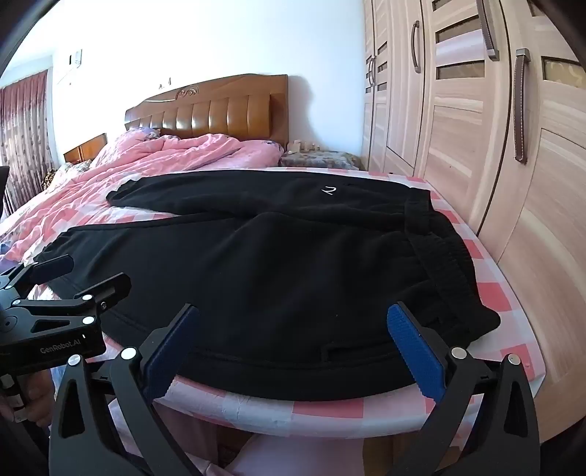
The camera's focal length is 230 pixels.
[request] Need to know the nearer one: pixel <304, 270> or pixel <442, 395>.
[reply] pixel <442, 395>
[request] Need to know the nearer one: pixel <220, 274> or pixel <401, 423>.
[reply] pixel <401, 423>
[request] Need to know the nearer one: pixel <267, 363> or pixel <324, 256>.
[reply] pixel <267, 363>
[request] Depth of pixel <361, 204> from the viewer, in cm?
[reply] 39.4
